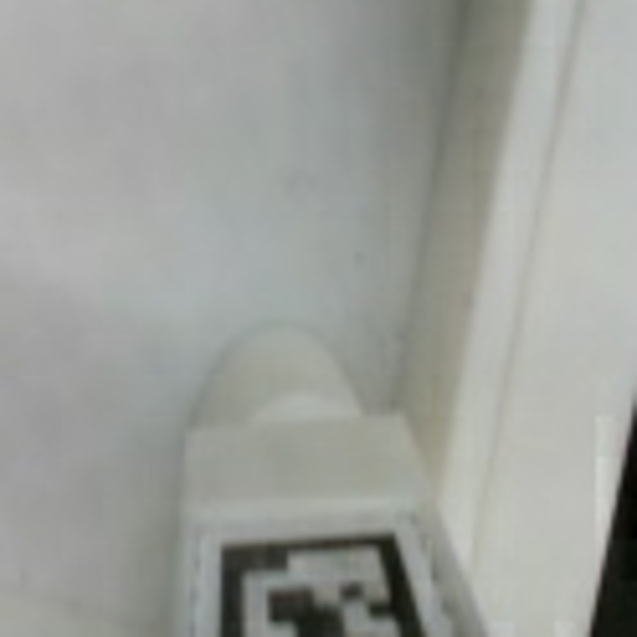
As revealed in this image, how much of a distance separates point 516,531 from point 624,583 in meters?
0.053

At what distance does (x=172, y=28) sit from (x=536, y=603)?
7.6 cm

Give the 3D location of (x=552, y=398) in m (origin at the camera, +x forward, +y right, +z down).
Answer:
(0.120, 0.034, 0.007)

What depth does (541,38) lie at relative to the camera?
117mm

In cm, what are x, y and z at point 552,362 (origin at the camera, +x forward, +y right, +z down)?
(12.0, 3.4, 0.4)

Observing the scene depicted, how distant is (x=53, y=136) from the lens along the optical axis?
0.130m

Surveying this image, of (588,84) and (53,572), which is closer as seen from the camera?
(588,84)

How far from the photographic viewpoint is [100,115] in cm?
13.1

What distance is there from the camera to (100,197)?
0.133m

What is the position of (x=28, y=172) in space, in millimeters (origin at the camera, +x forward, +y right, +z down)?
(130, -47, -13)

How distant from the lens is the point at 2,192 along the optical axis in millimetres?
130

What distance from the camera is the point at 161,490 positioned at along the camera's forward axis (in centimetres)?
14.1

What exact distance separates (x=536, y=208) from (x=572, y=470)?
23 mm

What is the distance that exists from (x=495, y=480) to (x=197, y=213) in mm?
54

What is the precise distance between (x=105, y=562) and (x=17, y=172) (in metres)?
0.041

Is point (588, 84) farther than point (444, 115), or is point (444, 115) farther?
point (444, 115)

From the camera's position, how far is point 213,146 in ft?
0.444

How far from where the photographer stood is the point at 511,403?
0.398 ft

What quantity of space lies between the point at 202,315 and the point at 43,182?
0.029 m

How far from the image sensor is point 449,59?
0.464ft
